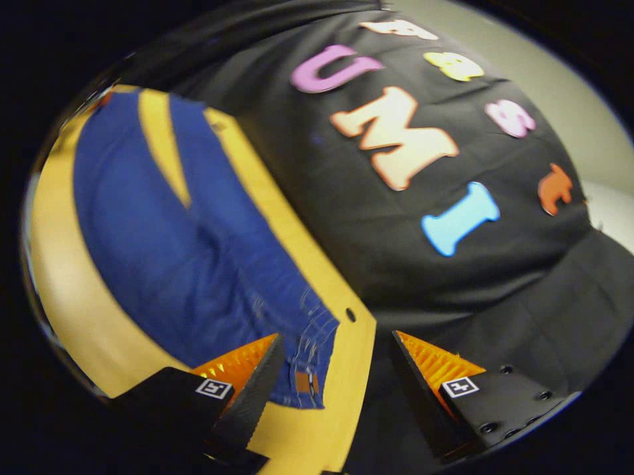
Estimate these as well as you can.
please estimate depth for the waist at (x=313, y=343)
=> 406 mm
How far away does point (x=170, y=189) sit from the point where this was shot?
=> 349 mm
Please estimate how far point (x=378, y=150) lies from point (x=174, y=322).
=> 747 mm
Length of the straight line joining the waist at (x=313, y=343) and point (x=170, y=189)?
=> 476 mm
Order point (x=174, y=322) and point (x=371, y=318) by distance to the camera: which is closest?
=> point (x=174, y=322)
